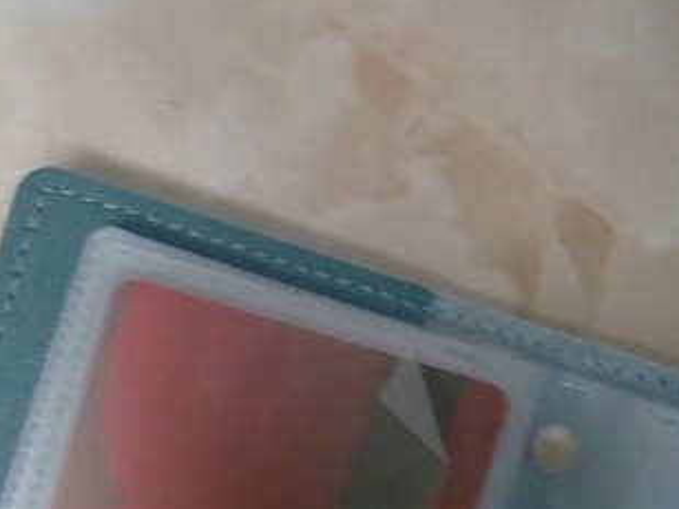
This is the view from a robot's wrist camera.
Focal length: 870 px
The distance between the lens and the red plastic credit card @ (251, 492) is 11 cm.
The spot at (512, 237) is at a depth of 13 cm.
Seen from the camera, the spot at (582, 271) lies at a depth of 13 cm.
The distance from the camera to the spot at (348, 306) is 12 cm.
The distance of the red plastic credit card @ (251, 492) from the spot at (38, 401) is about 3 cm.
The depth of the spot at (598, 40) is 13 cm.
